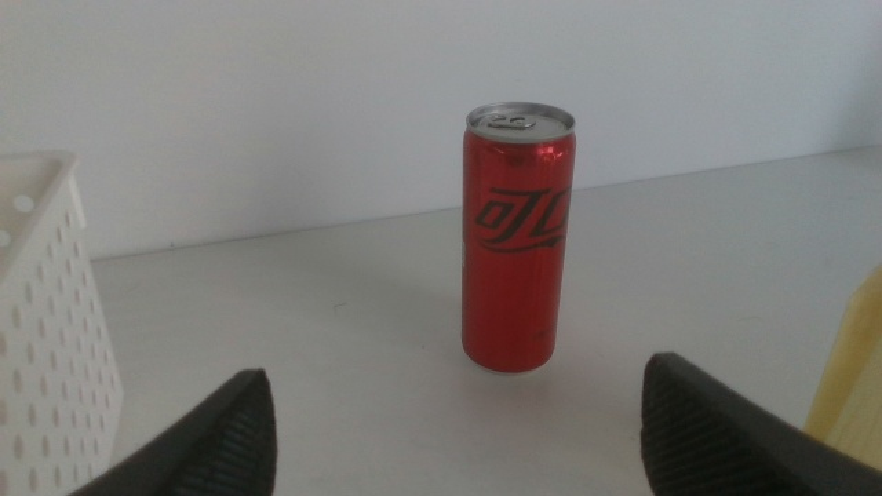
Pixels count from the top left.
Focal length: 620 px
Question: What's the remaining forward stroke to the red soda can @ 518,143 in centimeters? Format: JSON
Answer: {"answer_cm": 18.2}

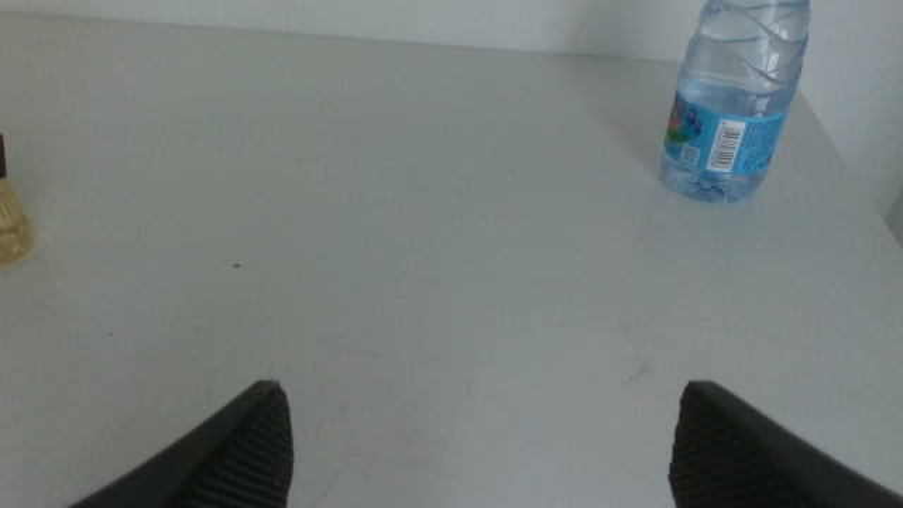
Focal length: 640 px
Question: What's the remaining forward stroke to the yellow tea bottle @ 17,240 in centimeters? Format: JSON
Answer: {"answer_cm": 23.4}

